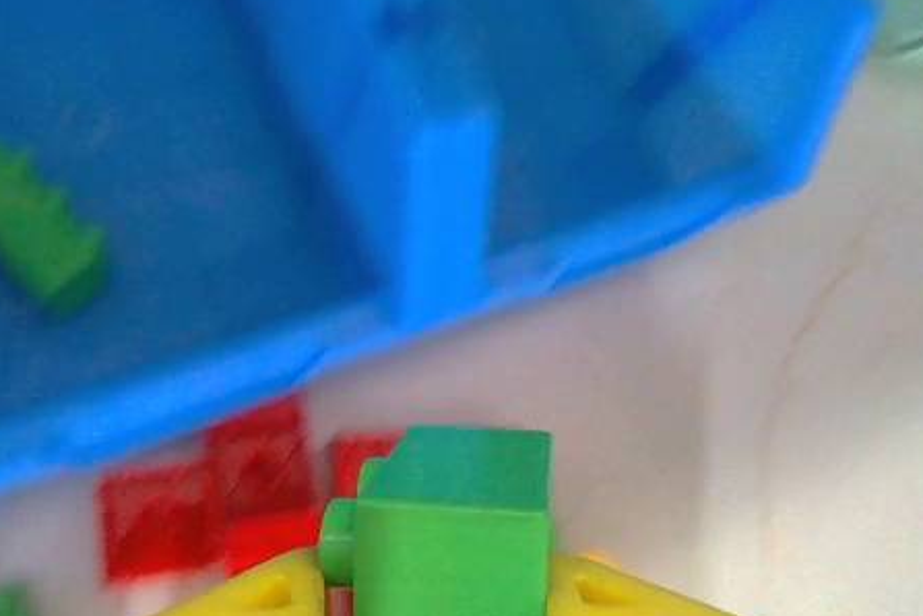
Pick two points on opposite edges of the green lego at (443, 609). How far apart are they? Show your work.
Actual size ≈ 1.8 cm
Edges: (354, 609), (546, 609)
Size in pixels = 546 - 354 = 192 px
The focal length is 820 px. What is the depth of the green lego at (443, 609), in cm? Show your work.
Distance = focal length * actual size / size in pixels = 820 * 1.8 / 192 = 7.7 cm
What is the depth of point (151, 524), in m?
0.236
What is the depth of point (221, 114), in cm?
29.4
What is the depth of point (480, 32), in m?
0.337
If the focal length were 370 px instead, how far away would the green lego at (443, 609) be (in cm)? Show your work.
Distance = focal length * actual size / size in pixels = 370 * 1.8 / 192 = 3.5 cm
